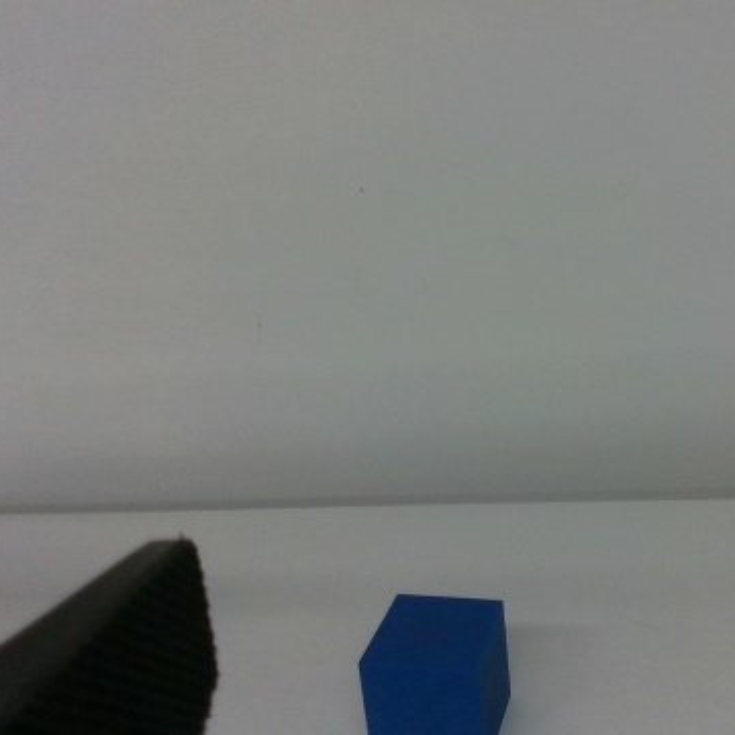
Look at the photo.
**Question:** I'm aiming for the blue cube: left or right from here?
**Answer:** Left

**Question:** What vertical offset, in the gripper frame, lies between the blue cube and the gripper's approach axis?
**Answer:** Down 16.8 cm

**Question:** After a 50 cm push forward along its pointing axis, is the end effector still shy of the blue cube? Reply YES or NO.
**Answer:** NO

